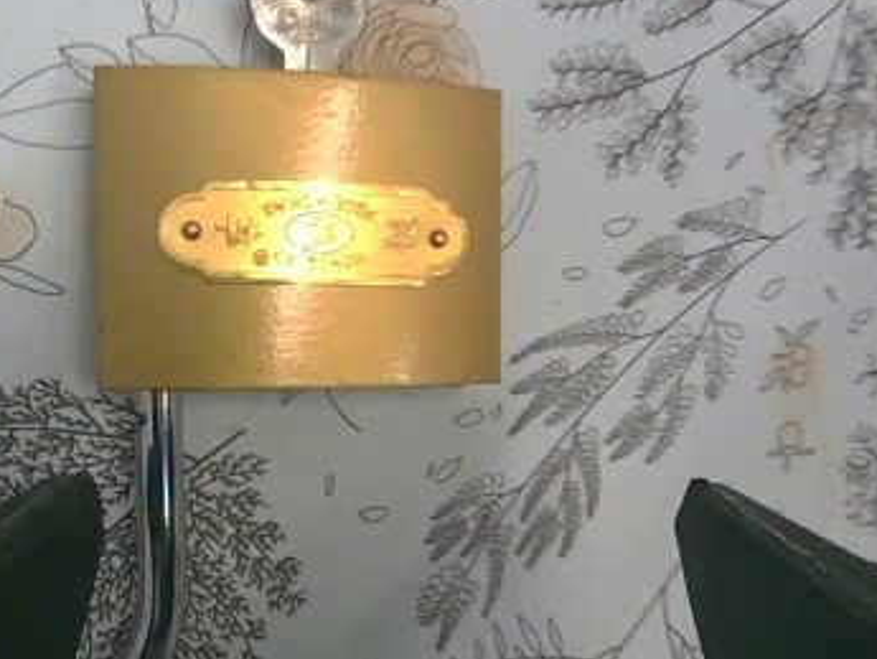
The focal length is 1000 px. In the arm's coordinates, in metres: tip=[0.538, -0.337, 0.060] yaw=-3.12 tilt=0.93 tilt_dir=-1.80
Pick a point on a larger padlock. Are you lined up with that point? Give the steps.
Larger padlock: at (298, 232)
Where the gripper would land, going straight down: (339, 486)
Gap right in the picture ≈ -0.011 m
Gap up in the picture ≈ 0.041 m
Picture right, in the arm's axes = (cos(yaw), sin(yaw)) = (cos(-3.12), sin(-3.12)) = (-1.000, -0.022)
Picture up, in the arm's axes = (-sin(yaw), cos(yaw)) = (0.022, -1.000)
Move = gap right × picture right + gap up × picture up = -0.011 × (-1.000, -0.022) + 0.041 × (0.022, -1.000) = (0.012, -0.041) m
Target = tip + move = (0.538, -0.337) + (0.012, -0.041) = (0.550, -0.378) m
Length of the move = √(0.012² + (-0.041)²) = 0.043 m
Lined up (within 0.02 m)? 0.043 ≥ 0.02, so no
